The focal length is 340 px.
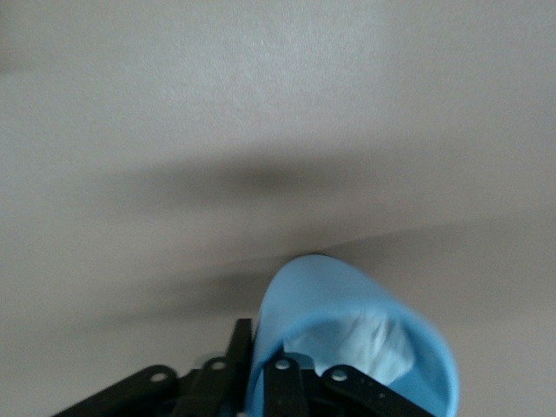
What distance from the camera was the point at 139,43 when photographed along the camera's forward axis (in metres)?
0.178

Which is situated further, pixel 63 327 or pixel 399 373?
pixel 63 327

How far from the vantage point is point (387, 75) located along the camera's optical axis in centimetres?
18.7

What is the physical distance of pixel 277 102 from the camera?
189mm

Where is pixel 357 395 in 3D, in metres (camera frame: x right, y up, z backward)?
(0.023, -0.054, -0.099)

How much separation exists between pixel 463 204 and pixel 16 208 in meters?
0.274

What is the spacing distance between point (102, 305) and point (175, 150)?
116 mm

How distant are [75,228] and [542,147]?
28.9cm

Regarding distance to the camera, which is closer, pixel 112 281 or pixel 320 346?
pixel 320 346

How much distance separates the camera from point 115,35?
0.176 m

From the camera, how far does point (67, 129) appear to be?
0.618ft

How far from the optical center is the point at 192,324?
0.227m

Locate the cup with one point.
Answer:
(347, 304)

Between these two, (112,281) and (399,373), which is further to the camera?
(112,281)

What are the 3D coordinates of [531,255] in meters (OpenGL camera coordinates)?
(0.168, -0.029, -0.223)

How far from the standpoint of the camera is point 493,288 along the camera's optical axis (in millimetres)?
229

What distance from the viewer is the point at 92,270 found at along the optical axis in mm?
213

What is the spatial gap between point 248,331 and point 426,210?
0.134 meters
